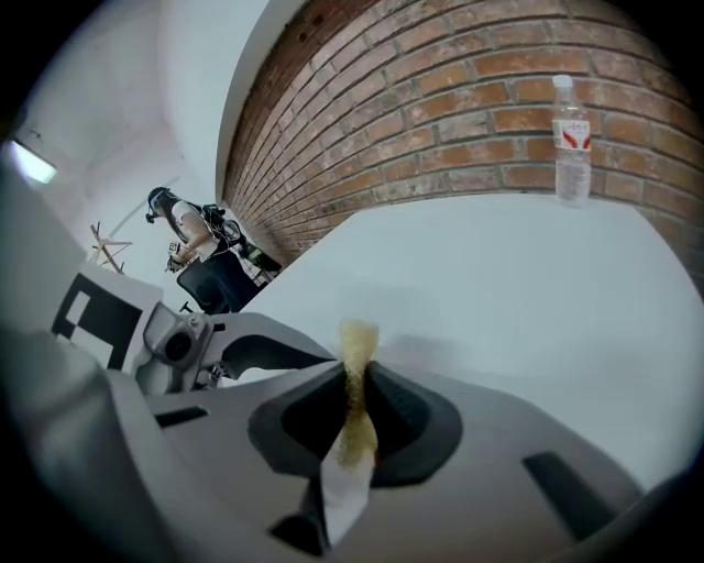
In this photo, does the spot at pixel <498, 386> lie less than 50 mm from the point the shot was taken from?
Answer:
no
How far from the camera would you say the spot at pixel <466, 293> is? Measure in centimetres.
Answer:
15.6 cm
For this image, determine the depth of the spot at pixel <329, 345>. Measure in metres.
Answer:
0.180 m
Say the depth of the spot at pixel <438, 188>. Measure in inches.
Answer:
14.7 in
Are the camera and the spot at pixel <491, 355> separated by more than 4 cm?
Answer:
yes
